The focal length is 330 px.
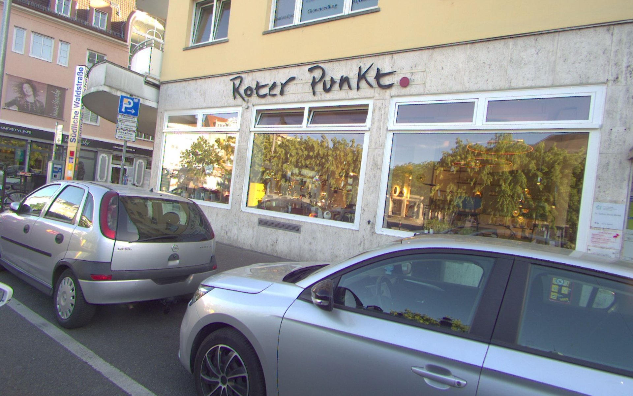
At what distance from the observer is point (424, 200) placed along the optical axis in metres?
11.3

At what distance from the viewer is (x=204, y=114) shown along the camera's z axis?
361 inches

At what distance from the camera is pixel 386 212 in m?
6.40

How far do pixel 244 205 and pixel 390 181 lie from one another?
3769mm

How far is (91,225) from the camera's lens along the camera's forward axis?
3296mm

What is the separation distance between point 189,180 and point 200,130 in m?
1.73

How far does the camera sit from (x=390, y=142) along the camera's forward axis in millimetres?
6349

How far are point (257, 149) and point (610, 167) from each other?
6960 millimetres

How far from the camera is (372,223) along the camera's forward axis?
6471mm

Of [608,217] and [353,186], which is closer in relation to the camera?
[608,217]

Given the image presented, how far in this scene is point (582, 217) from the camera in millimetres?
5595

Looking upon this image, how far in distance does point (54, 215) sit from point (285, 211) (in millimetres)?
5824

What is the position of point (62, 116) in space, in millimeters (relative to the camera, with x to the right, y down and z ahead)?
(-17589, -5988, 22412)

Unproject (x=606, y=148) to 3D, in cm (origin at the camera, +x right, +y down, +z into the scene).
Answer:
(415, -80, 469)

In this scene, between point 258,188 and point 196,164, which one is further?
point 196,164

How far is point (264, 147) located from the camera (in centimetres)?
868

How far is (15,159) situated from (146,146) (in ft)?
34.1

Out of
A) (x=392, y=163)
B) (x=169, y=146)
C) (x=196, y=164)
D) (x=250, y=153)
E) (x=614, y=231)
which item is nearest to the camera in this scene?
(x=614, y=231)

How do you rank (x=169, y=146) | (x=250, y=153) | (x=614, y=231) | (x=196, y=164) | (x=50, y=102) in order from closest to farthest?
(x=614, y=231)
(x=250, y=153)
(x=169, y=146)
(x=196, y=164)
(x=50, y=102)

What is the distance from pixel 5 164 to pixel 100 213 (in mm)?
29459

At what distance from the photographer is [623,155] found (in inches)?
181

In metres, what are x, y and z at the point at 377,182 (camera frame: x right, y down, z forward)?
(1.18, -0.47, 6.45)

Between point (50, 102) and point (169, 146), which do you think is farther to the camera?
point (50, 102)
